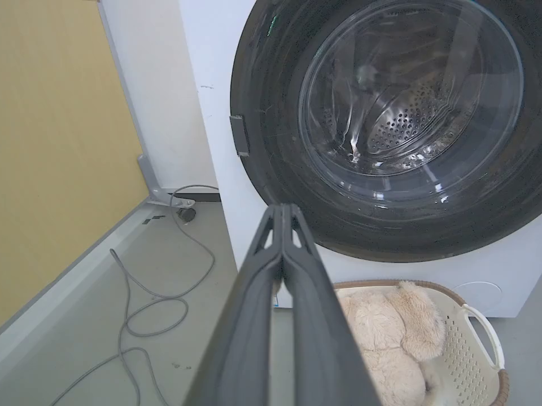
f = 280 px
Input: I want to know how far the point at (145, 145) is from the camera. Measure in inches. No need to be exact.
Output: 44in.
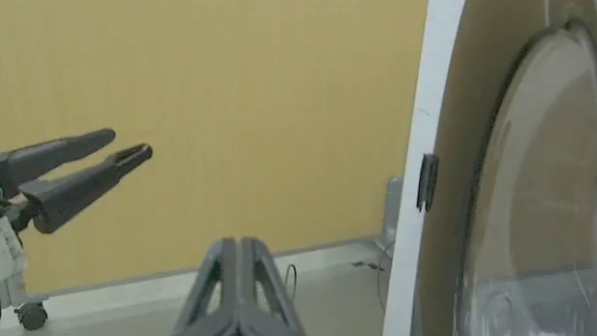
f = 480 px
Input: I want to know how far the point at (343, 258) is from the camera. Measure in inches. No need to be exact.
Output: 53in.
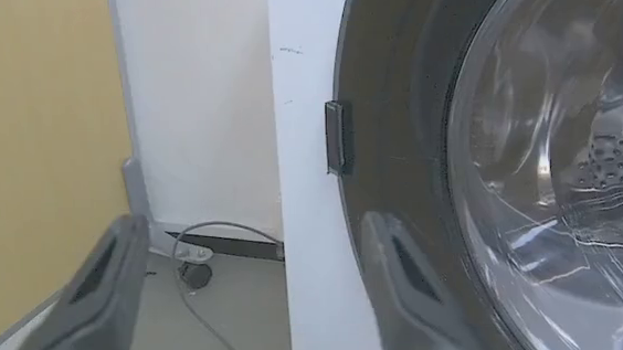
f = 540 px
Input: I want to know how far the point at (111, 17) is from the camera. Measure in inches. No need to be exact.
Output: 41in.
